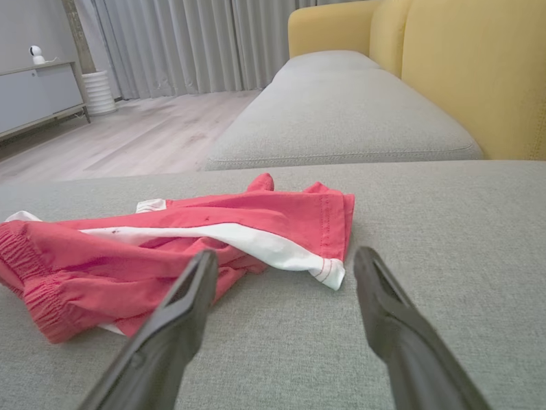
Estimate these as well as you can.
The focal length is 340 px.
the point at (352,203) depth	27.9cm
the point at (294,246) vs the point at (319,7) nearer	the point at (294,246)
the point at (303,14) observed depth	273.5cm
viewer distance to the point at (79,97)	290.9cm
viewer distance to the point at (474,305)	21.1cm
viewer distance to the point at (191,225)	25.5cm
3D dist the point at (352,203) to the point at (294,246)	6.9cm
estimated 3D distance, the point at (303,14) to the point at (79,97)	195.6cm
